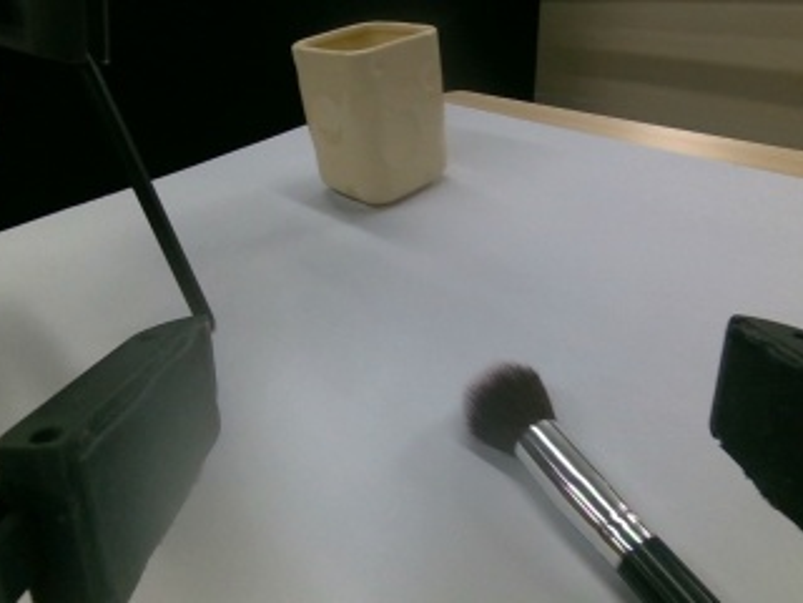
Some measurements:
Quick check: width of the silver ferrule at [588, 501]?
Maybe 17 mm.
How long is the silver ferrule at [588, 501] from one end to the other?
It's 49 mm long.
How far from the makeup brush at [510, 408] is the silver ferrule at [588, 501]?
That's roughly 42 mm.
